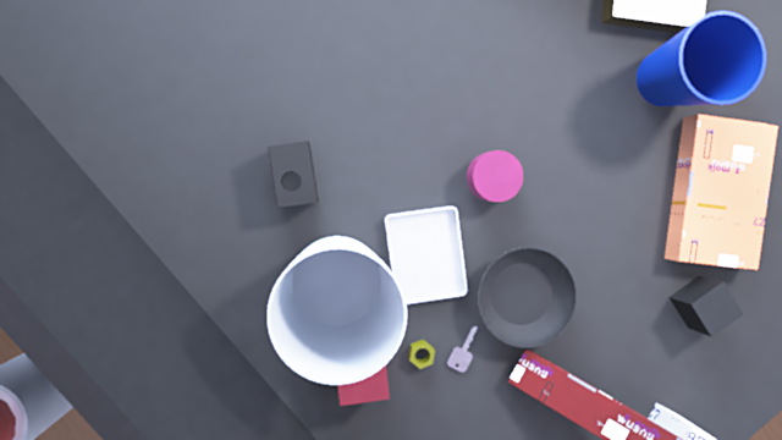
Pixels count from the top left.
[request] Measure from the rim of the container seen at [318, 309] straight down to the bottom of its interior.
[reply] ~177 mm
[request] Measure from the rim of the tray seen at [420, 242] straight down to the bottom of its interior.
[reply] ~9 mm
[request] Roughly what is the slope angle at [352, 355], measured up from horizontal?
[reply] ~88 degrees
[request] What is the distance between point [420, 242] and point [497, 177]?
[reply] ~109 mm
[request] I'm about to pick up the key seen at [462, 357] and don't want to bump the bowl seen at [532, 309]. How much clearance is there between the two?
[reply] ~17 mm
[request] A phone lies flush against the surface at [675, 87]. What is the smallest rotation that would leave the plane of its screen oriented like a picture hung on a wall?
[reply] ~7 degrees
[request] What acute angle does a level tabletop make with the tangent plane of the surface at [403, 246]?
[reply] ~0 degrees
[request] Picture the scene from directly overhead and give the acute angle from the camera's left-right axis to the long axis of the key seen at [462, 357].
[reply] ~63 degrees
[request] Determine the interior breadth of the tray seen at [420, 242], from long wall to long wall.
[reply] ~75 mm
